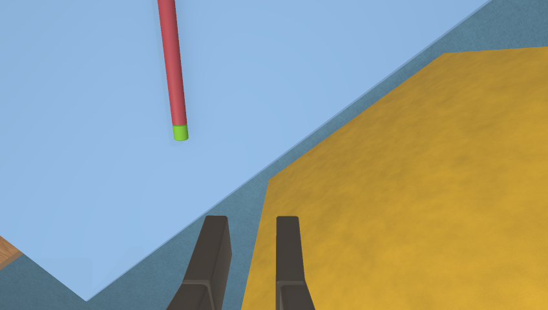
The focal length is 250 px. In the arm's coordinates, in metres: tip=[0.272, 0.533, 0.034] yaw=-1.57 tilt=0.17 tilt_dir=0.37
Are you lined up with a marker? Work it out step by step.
Marker: at (173, 68)
Where the gripper would land: (273, 149)
Offset right in the image ≈ -0.073 m
Offset up in the image ≈ 0.065 m
Image right, in the arm's axes = (cos(yaw), sin(yaw)) = (cos(-1.57), sin(-1.57)) = (0.001, -1.000)
Image up, in the arm's axes = (-sin(yaw), cos(yaw)) = (1.000, 0.001)
Move = offset right * image right + offset up * image up = -0.073 * (0.001, -1.000) + 0.065 * (1.000, 0.001) = (0.065, 0.073) m
Goal = tip + move = (0.272, 0.533) + (0.065, 0.073) = (0.337, 0.606) m
Distance to move = sqrt(0.065^2 + 0.073^2) = 0.098 m
Lined up (within 0.02 m)? 0.098 >= 0.02, so no
